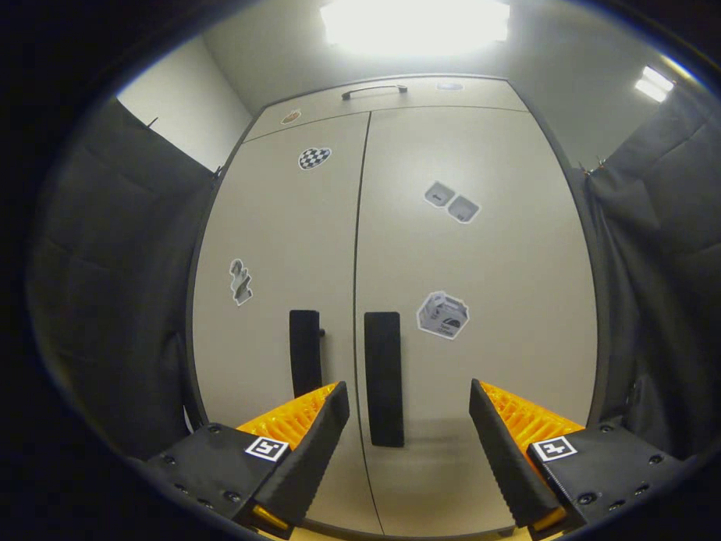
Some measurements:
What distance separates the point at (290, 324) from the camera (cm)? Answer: Roughly 20.8 cm from the viewpoint.
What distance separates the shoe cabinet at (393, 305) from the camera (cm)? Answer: Roughly 22.2 cm from the viewpoint.
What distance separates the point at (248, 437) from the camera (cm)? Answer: Roughly 7.1 cm from the viewpoint.
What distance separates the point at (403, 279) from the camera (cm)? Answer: Roughly 22.6 cm from the viewpoint.
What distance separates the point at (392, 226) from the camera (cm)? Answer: Roughly 24.4 cm from the viewpoint.
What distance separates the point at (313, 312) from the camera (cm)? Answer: Roughly 20.4 cm from the viewpoint.
